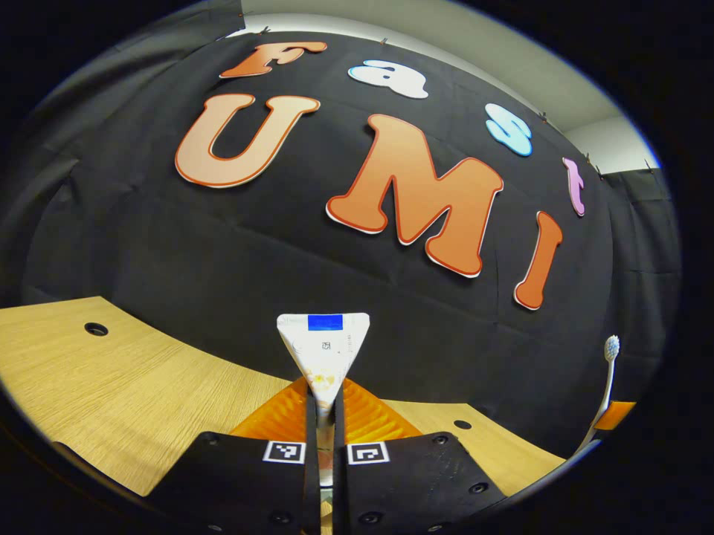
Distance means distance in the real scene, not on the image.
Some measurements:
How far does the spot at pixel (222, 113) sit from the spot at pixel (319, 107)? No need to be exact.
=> approximately 25 cm
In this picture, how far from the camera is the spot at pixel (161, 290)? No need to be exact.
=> approximately 41 cm
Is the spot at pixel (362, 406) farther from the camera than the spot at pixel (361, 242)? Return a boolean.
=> false
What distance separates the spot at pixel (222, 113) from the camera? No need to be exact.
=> approximately 41 cm
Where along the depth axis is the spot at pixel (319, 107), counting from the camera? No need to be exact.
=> approximately 45 cm
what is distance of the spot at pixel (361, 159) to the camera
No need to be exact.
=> approximately 47 cm
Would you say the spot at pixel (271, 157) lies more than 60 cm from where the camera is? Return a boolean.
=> false
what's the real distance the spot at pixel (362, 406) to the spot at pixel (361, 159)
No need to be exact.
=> approximately 50 cm
